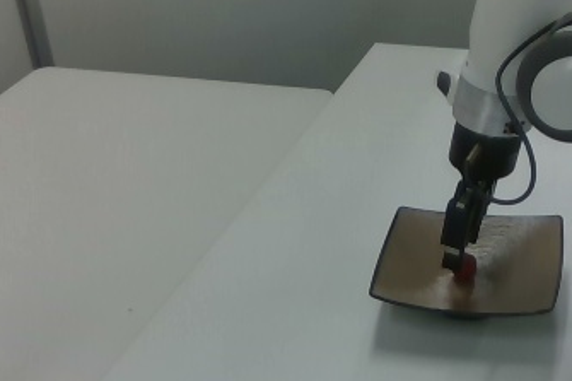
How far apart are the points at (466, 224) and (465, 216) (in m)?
0.011
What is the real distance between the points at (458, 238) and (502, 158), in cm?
10.1
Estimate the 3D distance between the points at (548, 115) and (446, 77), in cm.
20.9
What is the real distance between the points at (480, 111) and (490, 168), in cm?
6.9
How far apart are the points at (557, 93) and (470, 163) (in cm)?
19.3
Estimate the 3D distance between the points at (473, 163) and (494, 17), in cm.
16.1
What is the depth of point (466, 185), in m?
1.136
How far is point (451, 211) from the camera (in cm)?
112.7
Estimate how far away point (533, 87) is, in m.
0.953
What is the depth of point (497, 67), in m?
1.046
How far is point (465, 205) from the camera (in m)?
1.120
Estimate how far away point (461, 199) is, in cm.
112.9
